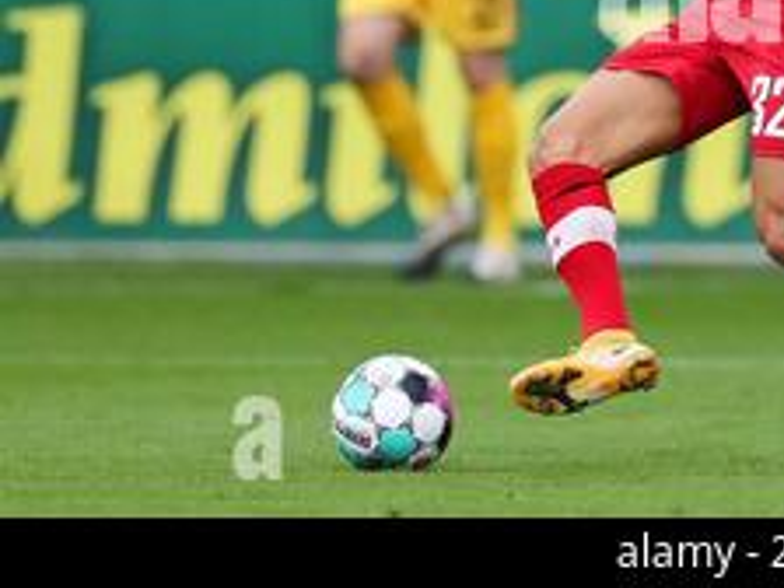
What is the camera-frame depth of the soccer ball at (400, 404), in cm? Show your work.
Edge pixels: (330, 411), (455, 411)
True span across the line of sight: about 28.5 cm
Apparent span = 455 - 330 = 125 px
Focal length: about 8420 px
Distance from the camera = focal length * true span / apparent span = 8420 * 28.5 / 125 = 1919.8 cm
